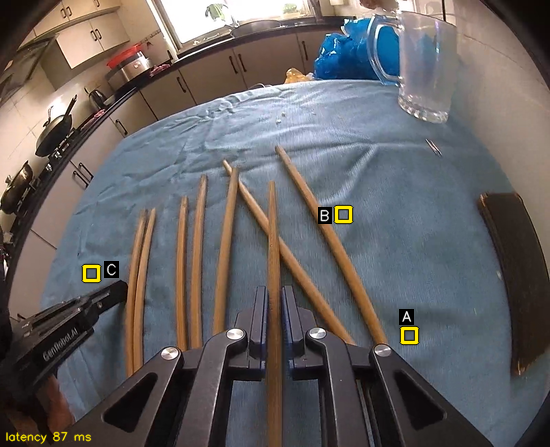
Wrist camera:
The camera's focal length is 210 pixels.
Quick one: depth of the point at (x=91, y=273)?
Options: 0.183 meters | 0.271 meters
0.183 meters

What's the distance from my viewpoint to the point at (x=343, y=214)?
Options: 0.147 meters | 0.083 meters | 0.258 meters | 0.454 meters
0.147 meters

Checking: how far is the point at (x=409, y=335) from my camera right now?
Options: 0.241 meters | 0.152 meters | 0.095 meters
0.095 meters

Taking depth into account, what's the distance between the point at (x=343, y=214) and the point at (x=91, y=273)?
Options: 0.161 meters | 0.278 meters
0.278 meters

